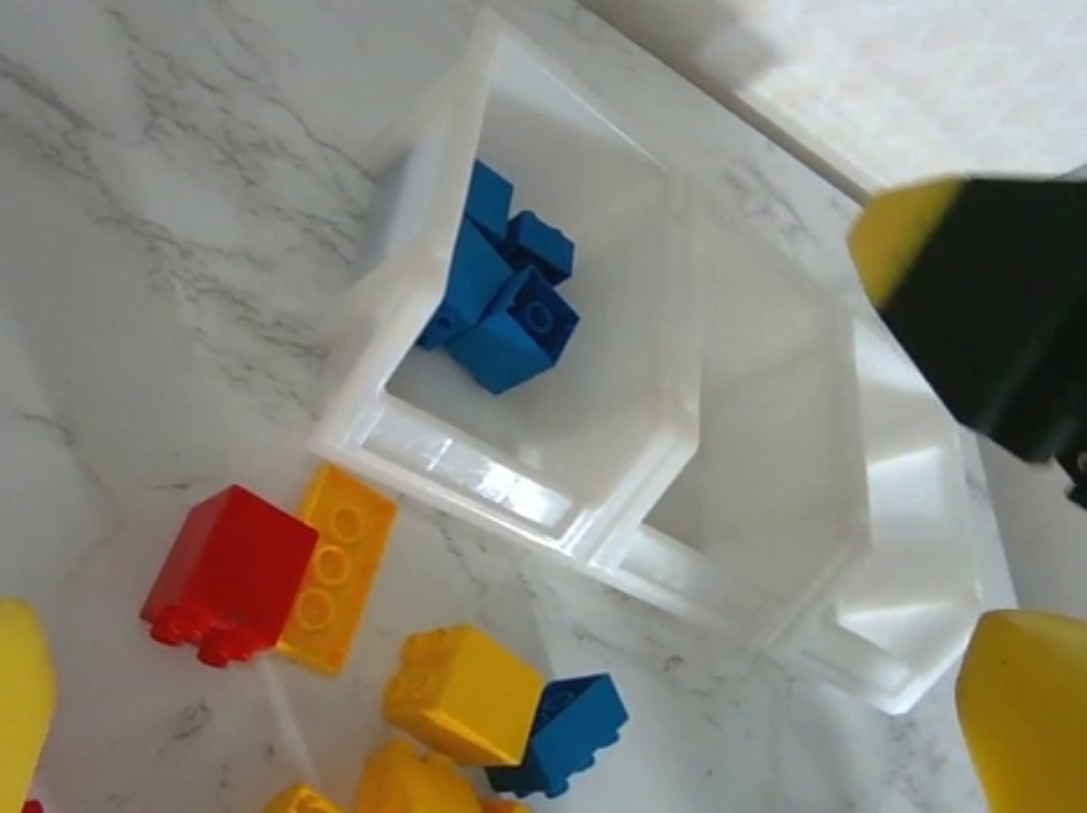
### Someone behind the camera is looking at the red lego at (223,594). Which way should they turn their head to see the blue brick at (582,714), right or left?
right

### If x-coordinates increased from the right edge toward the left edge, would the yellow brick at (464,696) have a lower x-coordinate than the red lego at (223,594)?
yes

